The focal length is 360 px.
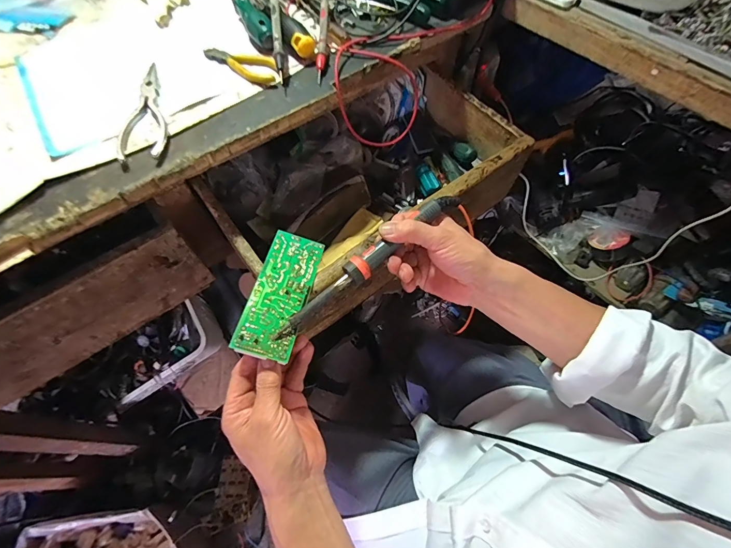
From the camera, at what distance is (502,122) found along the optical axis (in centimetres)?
49.8

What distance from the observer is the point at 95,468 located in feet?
2.853

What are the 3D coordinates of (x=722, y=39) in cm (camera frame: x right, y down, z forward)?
(40.2, -26.4, 40.8)

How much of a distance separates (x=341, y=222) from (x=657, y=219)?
0.629 m

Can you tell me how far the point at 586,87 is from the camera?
2.420ft

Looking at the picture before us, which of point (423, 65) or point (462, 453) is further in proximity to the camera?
point (423, 65)

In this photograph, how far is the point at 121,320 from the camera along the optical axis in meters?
0.458

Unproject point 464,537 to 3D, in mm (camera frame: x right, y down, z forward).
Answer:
(93, 247, 342)

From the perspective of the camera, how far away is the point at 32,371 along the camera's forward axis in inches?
16.79

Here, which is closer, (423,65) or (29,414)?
(423,65)

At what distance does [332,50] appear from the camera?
436 millimetres

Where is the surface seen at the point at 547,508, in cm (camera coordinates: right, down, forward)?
(15.2, 19.6, 30.6)

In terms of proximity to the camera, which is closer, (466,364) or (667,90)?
(667,90)

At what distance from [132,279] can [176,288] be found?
0.064 meters

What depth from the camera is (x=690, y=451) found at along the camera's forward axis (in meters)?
0.249

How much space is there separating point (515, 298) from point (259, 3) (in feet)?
1.572

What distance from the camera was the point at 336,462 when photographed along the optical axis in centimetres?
50.7

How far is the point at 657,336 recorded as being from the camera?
1.158 feet

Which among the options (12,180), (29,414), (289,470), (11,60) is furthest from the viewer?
(29,414)

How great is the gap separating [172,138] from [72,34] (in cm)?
24.3

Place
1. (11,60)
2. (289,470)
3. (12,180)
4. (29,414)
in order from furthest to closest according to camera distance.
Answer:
(29,414) → (11,60) → (12,180) → (289,470)

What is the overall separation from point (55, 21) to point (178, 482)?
91.6 cm

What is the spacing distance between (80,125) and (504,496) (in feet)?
1.860
